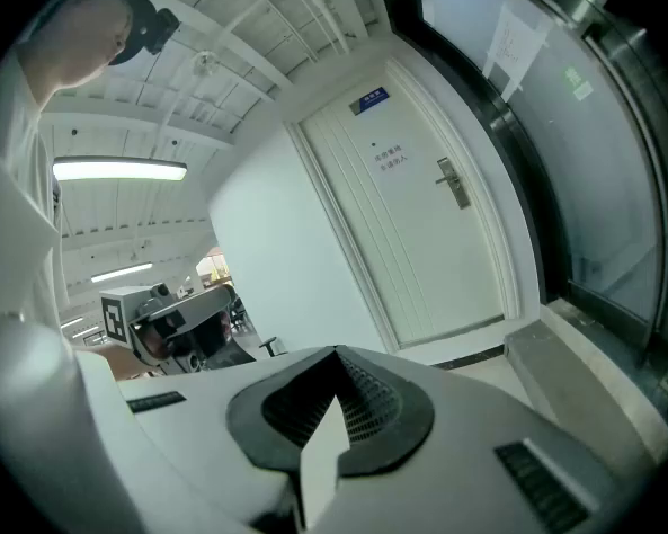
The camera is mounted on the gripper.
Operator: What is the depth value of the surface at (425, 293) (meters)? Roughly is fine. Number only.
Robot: 1.12
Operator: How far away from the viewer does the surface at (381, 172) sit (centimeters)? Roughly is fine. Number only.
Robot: 104
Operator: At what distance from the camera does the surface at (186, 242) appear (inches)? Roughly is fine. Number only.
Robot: 99
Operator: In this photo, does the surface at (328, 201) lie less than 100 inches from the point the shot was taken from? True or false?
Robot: true
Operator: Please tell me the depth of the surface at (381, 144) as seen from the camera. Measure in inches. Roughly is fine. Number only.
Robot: 39
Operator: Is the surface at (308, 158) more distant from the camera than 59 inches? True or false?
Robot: false
